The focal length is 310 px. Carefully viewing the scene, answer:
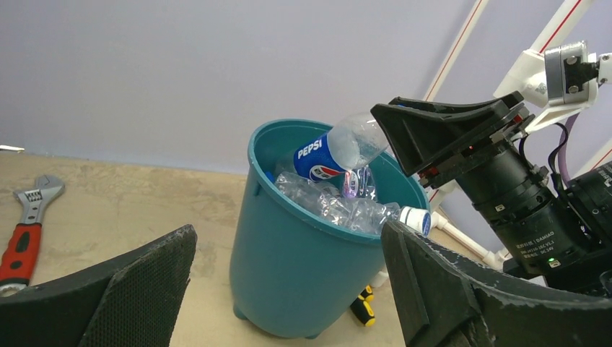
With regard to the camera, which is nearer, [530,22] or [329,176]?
[329,176]

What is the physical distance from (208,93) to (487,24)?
0.677 m

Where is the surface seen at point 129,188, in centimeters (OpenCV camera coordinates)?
(-36.2, 2.7, 62.0)

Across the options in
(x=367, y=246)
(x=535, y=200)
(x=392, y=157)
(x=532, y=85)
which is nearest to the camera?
(x=535, y=200)

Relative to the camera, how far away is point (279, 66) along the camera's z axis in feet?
2.226

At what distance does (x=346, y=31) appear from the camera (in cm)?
67.7

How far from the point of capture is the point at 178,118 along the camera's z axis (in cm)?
67.6

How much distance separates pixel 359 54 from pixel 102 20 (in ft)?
1.668

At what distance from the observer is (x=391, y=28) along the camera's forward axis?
702 mm

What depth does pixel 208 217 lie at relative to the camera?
63.1 centimetres

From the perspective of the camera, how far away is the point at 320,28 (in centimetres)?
65.6

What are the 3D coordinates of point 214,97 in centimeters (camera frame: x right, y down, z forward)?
(-20.7, -16.7, 67.5)

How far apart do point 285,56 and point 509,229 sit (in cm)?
55.0

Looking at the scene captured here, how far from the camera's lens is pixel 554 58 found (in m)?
0.228

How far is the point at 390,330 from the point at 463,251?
401mm

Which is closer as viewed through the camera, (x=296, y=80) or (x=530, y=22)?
(x=296, y=80)

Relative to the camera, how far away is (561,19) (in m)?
0.347

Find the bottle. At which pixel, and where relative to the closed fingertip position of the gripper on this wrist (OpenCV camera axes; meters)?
(334, 150), offset (0.037, -0.054, 0.227)
